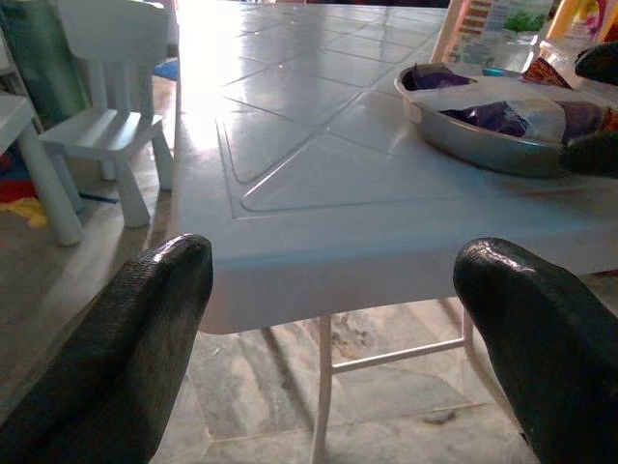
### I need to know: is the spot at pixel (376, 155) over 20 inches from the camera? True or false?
False

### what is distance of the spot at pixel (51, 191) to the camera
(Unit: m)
Close to 1.045 meters.

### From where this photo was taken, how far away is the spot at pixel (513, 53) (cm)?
Looks like 36.0 centimeters.

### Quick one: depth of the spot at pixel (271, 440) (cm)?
Its depth is about 80.0 centimeters.

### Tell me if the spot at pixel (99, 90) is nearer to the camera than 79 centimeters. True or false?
False

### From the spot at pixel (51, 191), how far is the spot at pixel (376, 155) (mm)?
About 1094 millimeters apart.

